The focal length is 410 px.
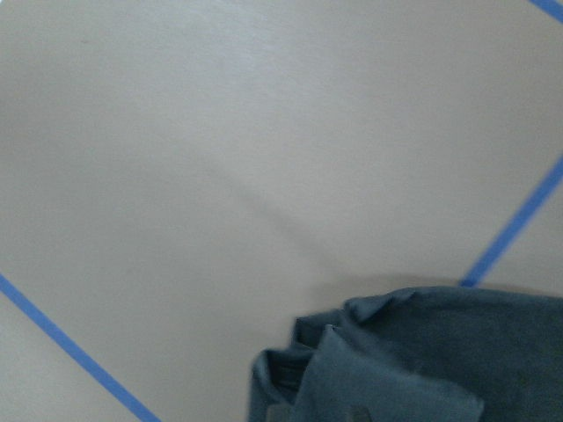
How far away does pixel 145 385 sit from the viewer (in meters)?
0.294

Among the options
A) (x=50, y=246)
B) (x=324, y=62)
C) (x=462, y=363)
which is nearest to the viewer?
(x=462, y=363)

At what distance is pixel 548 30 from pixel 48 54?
358mm

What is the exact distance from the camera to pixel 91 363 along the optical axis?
300 mm

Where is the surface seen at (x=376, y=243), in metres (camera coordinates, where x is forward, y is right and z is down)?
(0.276, 0.064, 0.023)

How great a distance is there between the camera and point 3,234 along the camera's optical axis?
31.2cm

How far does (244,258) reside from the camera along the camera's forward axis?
28.7cm

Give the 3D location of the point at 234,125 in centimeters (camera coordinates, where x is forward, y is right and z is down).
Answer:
(29.1, -3.4, -6.1)

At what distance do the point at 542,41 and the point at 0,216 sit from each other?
40.9 cm

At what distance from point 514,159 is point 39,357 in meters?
0.368

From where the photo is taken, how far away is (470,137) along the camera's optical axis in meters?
0.271

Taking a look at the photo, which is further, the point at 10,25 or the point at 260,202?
the point at 10,25

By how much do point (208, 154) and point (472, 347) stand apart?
220 millimetres

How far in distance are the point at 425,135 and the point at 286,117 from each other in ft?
0.314

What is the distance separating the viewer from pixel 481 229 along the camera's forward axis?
0.881 feet

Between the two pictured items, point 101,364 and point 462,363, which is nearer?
point 462,363

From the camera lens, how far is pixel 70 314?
303 millimetres

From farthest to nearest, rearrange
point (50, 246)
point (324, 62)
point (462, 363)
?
1. point (50, 246)
2. point (324, 62)
3. point (462, 363)

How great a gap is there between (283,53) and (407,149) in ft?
0.363

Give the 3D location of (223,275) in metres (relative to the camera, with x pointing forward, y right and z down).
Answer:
(0.289, -0.042, 0.047)

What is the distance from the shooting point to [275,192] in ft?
0.939

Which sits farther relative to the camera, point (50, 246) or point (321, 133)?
point (50, 246)

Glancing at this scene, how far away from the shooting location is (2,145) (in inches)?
12.37
